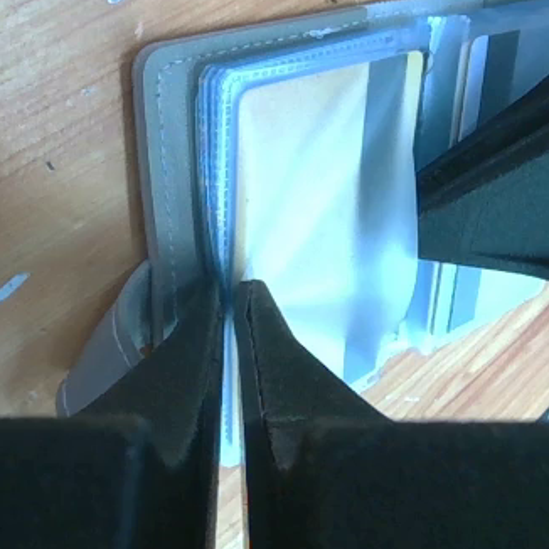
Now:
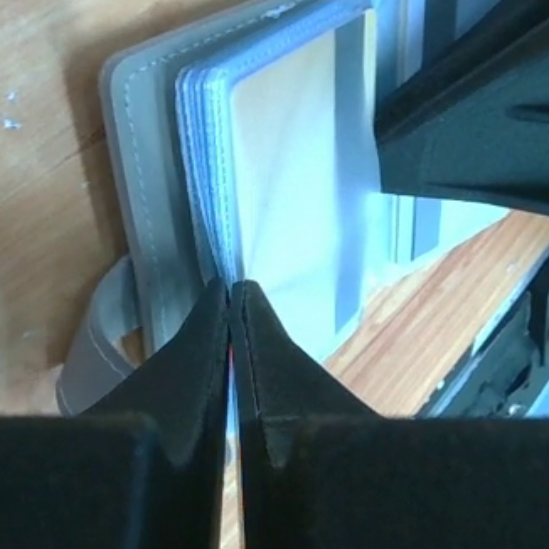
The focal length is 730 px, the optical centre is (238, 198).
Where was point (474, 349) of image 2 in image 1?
out of view
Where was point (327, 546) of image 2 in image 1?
on the gripper
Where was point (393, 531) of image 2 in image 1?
on the gripper
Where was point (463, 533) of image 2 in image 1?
on the gripper
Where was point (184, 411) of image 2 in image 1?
on the gripper
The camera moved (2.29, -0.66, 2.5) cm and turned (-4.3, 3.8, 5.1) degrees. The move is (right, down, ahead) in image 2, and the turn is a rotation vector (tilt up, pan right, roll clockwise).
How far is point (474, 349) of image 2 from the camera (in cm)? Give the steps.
Match in image 1: out of view, so can't triangulate
Depth ≈ 32.3 cm
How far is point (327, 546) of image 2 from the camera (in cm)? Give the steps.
Match in image 1: it moves with the camera, so can't triangulate
Depth ≈ 3.1 cm
